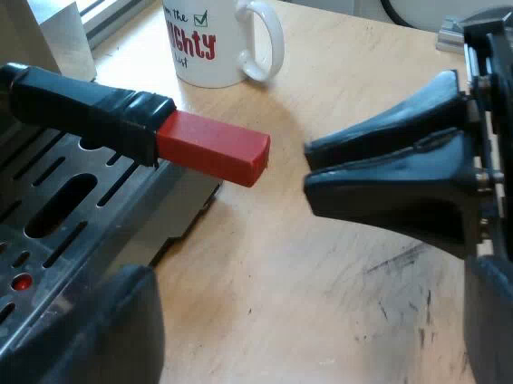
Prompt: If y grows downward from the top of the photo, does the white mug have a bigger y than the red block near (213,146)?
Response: no

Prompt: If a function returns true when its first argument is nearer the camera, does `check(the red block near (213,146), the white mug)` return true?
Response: yes

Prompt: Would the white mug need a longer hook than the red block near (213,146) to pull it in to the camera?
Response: yes

